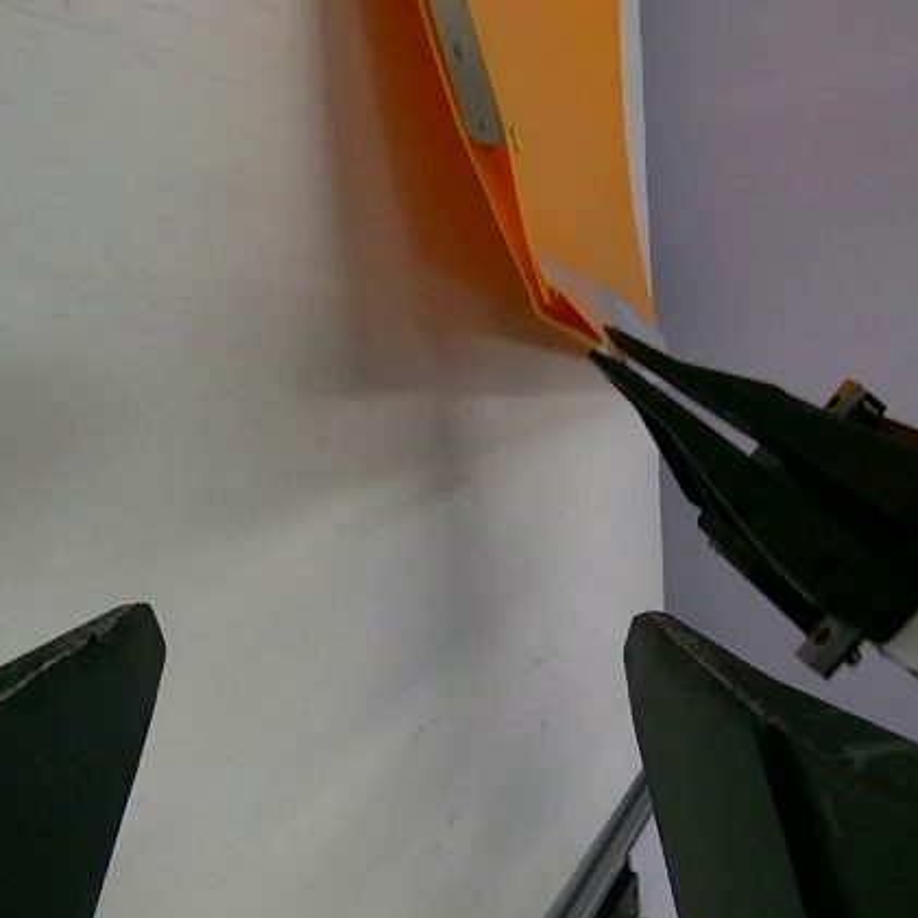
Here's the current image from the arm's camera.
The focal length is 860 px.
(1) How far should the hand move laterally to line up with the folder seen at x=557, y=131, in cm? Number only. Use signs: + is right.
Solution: 6.9
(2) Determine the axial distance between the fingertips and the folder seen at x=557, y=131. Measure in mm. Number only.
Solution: 328
